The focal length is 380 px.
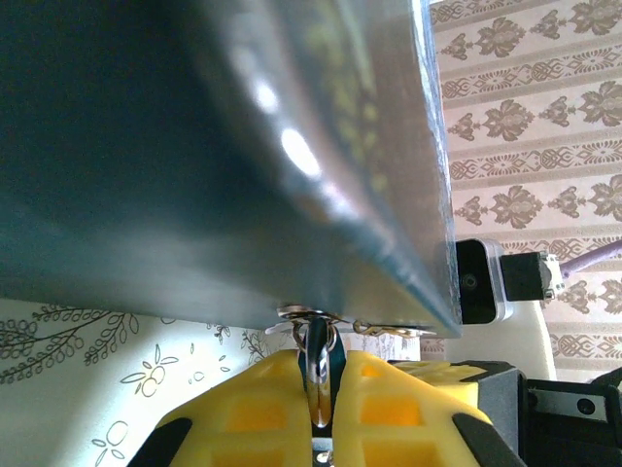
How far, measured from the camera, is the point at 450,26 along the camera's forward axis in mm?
648

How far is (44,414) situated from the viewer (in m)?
0.08

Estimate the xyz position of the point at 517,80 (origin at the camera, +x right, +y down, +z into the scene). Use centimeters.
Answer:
(32.6, -24.7, 60.2)

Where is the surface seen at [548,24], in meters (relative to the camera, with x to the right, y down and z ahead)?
(0.369, -0.329, 0.590)

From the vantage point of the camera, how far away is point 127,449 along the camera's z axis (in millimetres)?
94

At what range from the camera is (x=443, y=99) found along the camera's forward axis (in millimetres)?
644

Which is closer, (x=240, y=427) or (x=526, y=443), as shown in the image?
(x=240, y=427)

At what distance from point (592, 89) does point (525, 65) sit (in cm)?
10.3

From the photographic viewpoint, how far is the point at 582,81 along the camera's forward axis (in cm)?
56.7

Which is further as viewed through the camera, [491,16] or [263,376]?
[491,16]

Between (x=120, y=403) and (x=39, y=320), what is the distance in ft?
0.10

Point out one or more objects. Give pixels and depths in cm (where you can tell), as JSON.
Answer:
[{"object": "tiny dark padlock", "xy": [315, 339], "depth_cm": 8.3}, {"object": "painted box", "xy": [194, 147]}]

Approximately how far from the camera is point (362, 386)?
2.89 inches

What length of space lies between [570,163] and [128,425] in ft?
2.16

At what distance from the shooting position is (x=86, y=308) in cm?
8.6

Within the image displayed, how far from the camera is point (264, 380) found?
0.08 m

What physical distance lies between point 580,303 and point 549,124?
0.902 ft

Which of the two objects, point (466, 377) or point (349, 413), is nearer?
point (349, 413)
